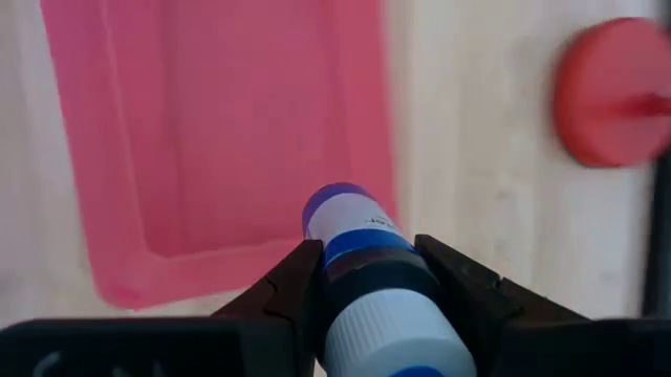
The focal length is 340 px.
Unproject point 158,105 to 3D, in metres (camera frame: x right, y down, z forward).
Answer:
(-0.126, -0.060, 0.240)

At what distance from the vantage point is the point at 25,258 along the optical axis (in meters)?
0.231

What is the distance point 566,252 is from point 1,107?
0.506 meters

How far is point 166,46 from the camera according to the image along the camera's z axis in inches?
9.30

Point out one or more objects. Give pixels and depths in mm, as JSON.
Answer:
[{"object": "blue-banded bottle", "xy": [361, 261], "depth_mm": 76}]

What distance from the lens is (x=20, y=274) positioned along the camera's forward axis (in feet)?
0.758

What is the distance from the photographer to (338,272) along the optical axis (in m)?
0.076

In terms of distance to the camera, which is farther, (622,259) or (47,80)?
(622,259)

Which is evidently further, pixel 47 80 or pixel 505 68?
pixel 505 68

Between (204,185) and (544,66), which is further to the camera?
(544,66)

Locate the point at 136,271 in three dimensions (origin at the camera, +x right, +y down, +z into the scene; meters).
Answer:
(-0.148, 0.061, 0.250)

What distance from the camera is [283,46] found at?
259 millimetres

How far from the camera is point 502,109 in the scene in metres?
0.322

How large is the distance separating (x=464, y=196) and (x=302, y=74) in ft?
0.612

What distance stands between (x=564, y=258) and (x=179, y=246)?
0.388 metres

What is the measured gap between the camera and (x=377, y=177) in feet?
0.968

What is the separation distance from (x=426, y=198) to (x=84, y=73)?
0.278m

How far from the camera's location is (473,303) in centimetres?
6.8
